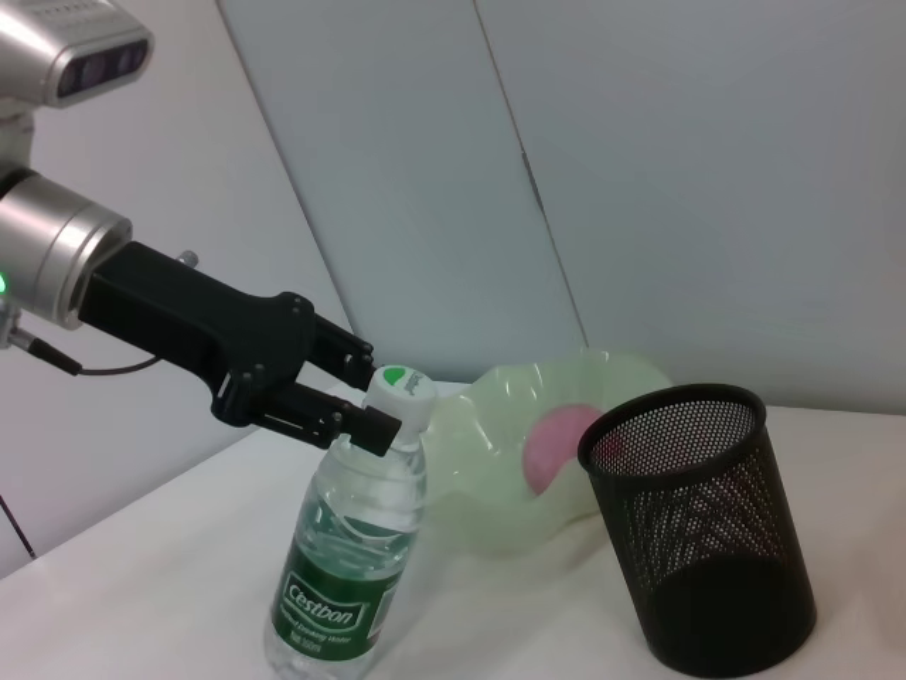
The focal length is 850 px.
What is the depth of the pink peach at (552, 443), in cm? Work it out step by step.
Physical size ≈ 5.9 cm
Opposite edges: (528, 482), (577, 404)
Apparent size = √((577 − 528)² + (482 − 404)²) = 92 px
Depth = focal length × physical size ÷ apparent size = 850 × 5.9 ÷ 92 = 54.5 cm
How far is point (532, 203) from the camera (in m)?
0.68
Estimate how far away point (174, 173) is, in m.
0.89
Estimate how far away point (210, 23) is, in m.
0.90
